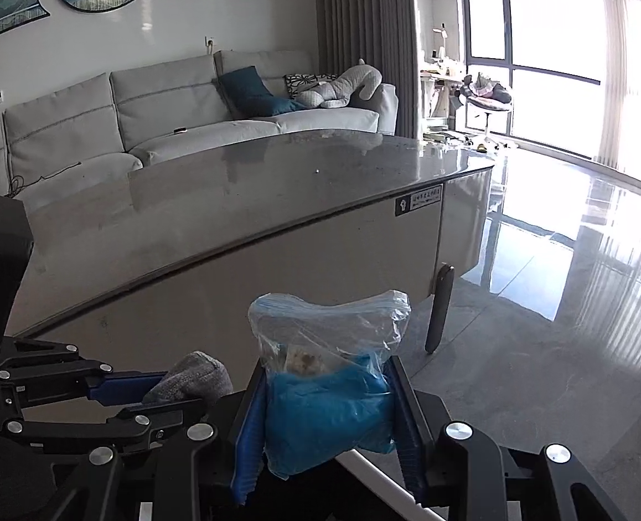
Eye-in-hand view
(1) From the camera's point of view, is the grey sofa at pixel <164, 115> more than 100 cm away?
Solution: Yep
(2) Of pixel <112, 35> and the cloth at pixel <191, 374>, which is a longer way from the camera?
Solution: pixel <112, 35>
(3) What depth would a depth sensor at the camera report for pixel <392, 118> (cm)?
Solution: 217.2
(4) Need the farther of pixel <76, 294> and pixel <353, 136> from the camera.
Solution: pixel <353, 136>
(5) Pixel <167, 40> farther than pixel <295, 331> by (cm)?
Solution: 170.9
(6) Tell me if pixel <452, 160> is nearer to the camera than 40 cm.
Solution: Nope
